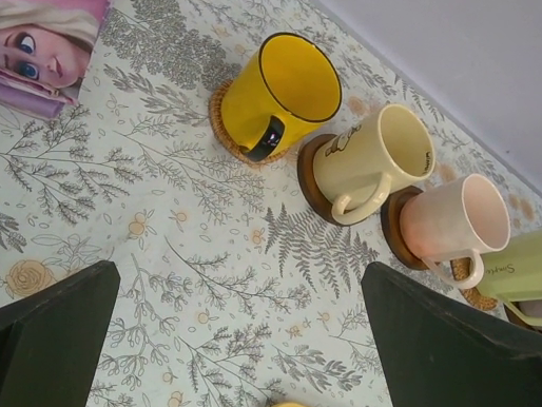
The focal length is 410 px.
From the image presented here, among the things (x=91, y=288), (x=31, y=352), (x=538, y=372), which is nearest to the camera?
(x=538, y=372)

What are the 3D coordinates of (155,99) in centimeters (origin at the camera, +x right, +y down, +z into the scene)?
(-10.8, -9.7, 38.1)

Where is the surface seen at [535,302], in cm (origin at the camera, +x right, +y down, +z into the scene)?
(32.3, 12.1, 51.0)

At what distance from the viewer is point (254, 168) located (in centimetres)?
42.1

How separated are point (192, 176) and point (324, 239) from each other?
0.520 ft

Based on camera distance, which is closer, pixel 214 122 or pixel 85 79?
pixel 85 79

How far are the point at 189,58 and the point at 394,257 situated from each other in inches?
12.74

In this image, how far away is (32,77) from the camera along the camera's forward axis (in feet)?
0.962

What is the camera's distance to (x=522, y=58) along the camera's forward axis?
0.592 m

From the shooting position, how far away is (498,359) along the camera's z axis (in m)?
0.073

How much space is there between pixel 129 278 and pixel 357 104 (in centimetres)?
37.6

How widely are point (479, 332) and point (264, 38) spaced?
46.5 centimetres

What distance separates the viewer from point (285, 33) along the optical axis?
0.363 metres

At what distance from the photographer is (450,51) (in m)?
0.609

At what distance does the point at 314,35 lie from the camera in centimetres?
54.8

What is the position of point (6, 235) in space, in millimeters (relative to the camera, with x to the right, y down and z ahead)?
(-186, 23, 277)

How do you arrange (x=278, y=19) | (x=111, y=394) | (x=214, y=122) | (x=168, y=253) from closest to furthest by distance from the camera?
(x=111, y=394) < (x=168, y=253) < (x=214, y=122) < (x=278, y=19)

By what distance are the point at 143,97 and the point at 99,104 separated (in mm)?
43

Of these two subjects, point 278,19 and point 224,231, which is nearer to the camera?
point 224,231

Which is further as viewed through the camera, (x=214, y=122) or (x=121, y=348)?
(x=214, y=122)

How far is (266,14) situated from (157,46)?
0.167 metres

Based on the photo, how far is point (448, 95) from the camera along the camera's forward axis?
0.674 metres

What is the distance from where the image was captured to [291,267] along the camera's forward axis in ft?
1.334
